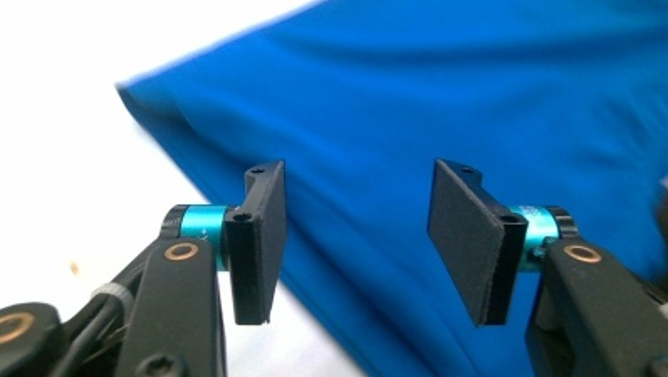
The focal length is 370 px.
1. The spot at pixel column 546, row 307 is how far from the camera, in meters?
The spot at pixel column 546, row 307 sits about 0.073 m away.
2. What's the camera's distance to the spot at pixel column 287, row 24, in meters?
Estimated at 0.210 m.
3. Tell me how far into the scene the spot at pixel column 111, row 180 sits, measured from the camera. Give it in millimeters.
Depth: 155 mm.
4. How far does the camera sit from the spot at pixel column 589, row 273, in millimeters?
Roughly 66 mm.
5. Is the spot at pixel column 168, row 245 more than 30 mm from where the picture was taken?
yes
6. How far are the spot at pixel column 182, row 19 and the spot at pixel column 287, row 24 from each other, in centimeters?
Best guess: 6.1 cm.
